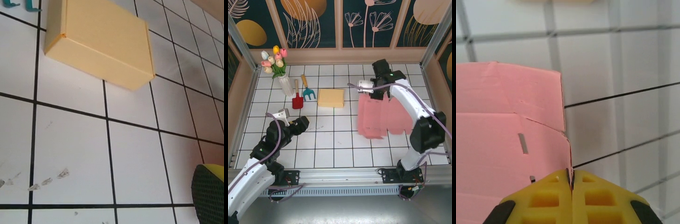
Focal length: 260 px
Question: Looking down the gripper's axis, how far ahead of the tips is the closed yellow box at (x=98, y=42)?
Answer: 23.6 centimeters

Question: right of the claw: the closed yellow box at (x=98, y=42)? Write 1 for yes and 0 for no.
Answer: 1

